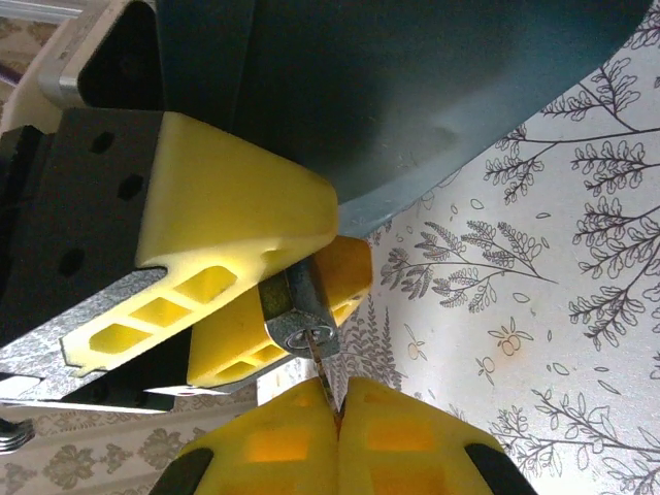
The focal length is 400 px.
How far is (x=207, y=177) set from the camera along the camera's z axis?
78mm

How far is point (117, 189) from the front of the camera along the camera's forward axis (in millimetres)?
79

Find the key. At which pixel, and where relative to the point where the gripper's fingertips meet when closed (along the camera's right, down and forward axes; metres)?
(325, 388), offset (-0.003, -0.006, -0.009)

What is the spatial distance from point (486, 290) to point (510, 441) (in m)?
0.052

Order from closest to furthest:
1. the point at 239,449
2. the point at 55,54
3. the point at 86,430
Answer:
the point at 239,449
the point at 55,54
the point at 86,430

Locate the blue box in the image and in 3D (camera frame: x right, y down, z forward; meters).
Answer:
(433,93), at (0.020, -0.030, 0.079)

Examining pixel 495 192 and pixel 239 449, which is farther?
pixel 495 192

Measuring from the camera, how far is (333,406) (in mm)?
76

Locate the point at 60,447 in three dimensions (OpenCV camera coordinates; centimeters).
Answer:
(-43.0, 31.5, 62.7)

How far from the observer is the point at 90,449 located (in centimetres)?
64.1

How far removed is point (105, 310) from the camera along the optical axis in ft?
0.245

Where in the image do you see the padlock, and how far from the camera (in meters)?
(297, 315), 0.088 meters

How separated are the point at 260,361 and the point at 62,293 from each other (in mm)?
64

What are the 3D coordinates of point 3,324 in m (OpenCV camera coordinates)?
(-0.061, 0.014, 0.074)

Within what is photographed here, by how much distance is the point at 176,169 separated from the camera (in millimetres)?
77

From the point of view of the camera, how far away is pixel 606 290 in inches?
4.01

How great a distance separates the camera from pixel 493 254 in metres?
0.140

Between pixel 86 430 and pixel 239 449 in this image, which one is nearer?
pixel 239 449

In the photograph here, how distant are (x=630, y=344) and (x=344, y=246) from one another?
0.075 m
